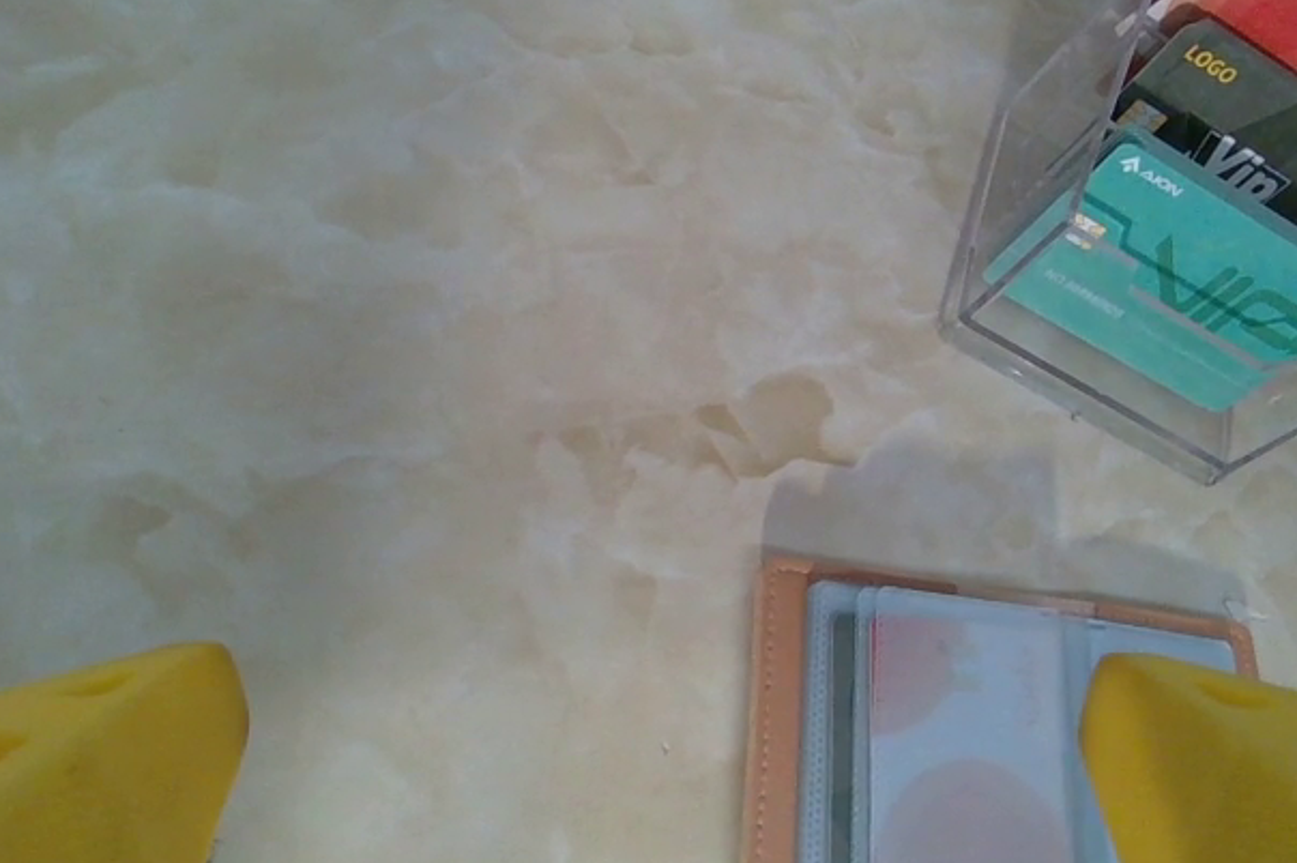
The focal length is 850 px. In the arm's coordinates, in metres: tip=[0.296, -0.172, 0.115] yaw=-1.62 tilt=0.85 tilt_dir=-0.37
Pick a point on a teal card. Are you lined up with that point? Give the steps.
Teal card: at (1173, 271)
Going straight down, the gripper lands at: (499, 687)
Offset right in the image ≈ 0.175 m
Offset up in the image ≈ 0.113 m
Image right, in the arm's axes = (cos(yaw), sin(yaw)) = (cos(-1.62), sin(-1.62)) = (-0.049, -0.999)
Image up, in the arm's axes = (-sin(yaw), cos(yaw)) = (0.999, -0.049)
Move = offset right × image right + offset up × image up = 0.175 × (-0.049, -0.999) + 0.113 × (0.999, -0.049) = (0.104, -0.180) m
Target = tip + move = (0.296, -0.172) + (0.104, -0.180) = (0.400, -0.352) m
Distance to move = √(0.104² + (-0.180)²) = 0.208 m
Lined up (within 0.02 m)? 0.208 ≥ 0.02, so no
